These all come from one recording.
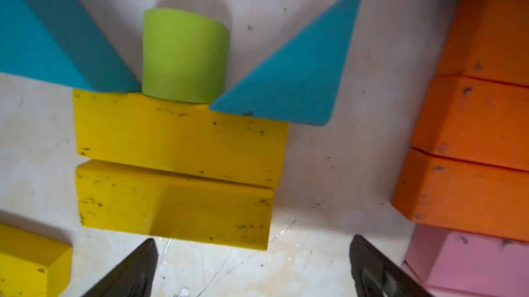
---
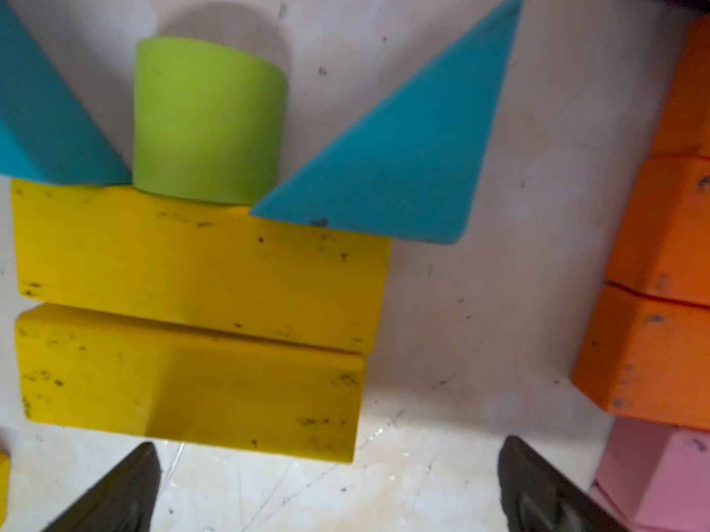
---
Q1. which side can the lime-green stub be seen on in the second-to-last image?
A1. left

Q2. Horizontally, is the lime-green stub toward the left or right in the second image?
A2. left

